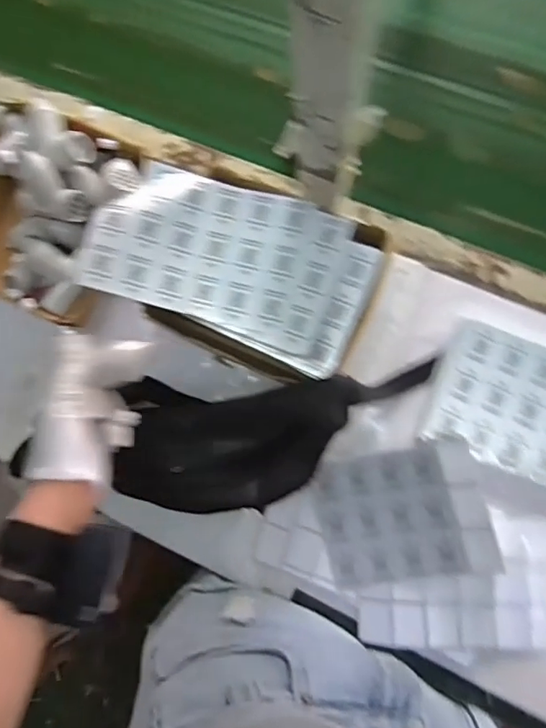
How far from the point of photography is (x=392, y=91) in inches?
24.02

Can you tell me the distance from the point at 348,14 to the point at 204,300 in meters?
0.508

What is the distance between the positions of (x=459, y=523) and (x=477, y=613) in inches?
4.21

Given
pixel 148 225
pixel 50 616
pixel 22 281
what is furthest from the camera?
pixel 22 281

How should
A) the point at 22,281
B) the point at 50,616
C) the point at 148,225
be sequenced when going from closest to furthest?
the point at 50,616 → the point at 148,225 → the point at 22,281

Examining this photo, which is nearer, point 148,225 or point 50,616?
point 50,616

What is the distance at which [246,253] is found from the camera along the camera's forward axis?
0.517 meters

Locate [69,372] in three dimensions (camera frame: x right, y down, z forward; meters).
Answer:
(-0.168, 0.006, 0.432)

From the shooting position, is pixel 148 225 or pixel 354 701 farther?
pixel 148 225

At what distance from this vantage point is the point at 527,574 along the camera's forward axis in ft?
1.944

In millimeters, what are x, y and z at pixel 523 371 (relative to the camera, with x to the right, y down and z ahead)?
(256, 5, 582)

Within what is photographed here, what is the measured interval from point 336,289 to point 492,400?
0.675 feet

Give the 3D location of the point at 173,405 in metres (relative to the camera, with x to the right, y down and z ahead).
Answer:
(-0.111, 0.044, 0.588)

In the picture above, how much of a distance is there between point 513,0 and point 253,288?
477 mm

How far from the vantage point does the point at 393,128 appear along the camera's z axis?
622mm

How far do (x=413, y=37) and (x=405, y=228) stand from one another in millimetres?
306

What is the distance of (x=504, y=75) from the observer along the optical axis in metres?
0.669

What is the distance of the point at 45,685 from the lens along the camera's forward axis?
4.331 feet

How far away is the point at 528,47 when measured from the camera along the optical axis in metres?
0.644

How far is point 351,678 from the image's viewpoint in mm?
439

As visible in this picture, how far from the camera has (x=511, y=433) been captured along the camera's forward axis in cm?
58.4

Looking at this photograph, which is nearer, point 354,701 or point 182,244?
point 354,701

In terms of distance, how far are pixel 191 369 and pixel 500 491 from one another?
0.354m
